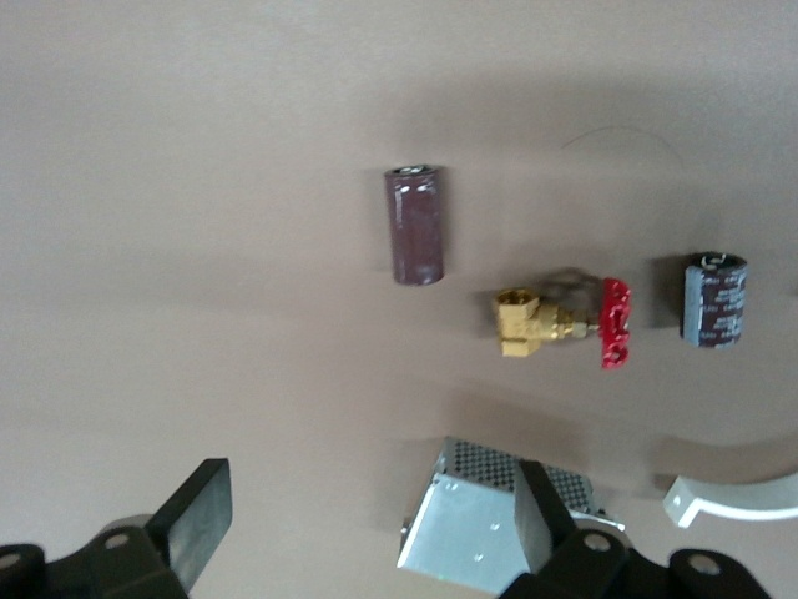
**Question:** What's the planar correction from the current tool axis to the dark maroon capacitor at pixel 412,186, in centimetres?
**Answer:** Right: 1.5 cm and up: 11.5 cm

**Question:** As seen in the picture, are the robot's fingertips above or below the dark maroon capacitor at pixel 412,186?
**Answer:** Below

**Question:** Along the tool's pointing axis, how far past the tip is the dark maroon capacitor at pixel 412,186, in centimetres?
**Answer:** Around 9.5 cm

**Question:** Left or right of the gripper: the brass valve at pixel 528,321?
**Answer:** Right

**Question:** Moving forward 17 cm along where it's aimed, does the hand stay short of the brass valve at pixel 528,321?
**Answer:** No

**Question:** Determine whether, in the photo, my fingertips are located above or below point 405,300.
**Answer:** Below

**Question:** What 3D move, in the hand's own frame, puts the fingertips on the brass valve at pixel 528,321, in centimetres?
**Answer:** Right: 8.1 cm, up: 4.3 cm and forward: 11.5 cm

